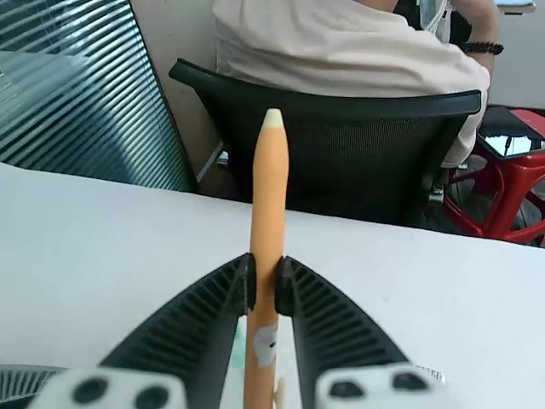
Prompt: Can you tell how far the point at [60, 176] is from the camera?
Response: Roughly 65.2 centimetres

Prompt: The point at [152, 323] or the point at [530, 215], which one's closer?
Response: The point at [152, 323]

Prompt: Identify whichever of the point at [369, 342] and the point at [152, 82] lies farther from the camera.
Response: The point at [152, 82]

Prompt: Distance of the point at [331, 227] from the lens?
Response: Roughly 55.5 centimetres

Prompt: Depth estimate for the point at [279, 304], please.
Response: Roughly 12.7 centimetres

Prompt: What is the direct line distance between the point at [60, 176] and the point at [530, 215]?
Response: Roughly 141.9 centimetres

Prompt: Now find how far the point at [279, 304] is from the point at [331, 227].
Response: Roughly 43.5 centimetres

